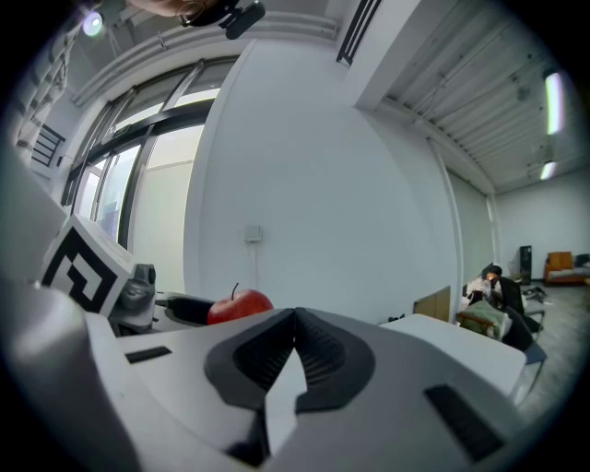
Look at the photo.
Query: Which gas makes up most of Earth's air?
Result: Nitrogen
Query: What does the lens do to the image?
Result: Strong fisheye distortion with dark corners
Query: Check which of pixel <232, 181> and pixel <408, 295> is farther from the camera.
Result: Farther: pixel <408, 295>
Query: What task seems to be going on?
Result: A gripper seems to be working near a red apple, perhaps to pick it up.
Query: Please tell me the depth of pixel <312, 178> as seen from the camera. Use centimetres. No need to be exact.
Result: Close to 76 centimetres.
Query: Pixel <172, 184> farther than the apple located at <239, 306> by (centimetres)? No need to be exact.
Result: 76 centimetres behind.
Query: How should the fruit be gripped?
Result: Gently around its sides, to avoid bruising
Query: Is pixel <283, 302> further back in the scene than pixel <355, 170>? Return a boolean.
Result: false
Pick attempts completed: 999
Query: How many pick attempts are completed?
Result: 999 pick attempts are completed.
